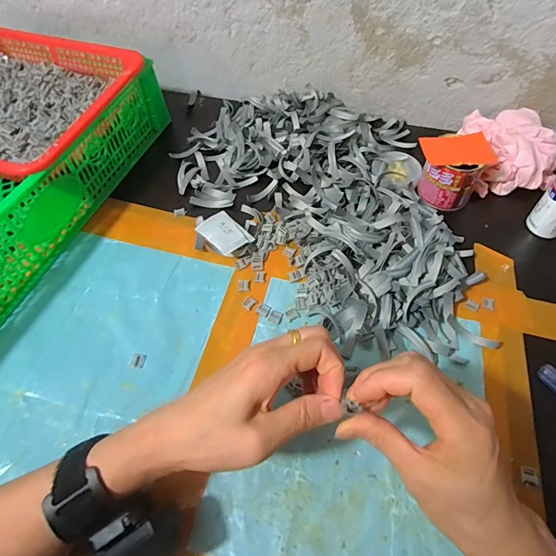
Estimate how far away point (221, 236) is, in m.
0.45
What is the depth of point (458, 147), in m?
0.46
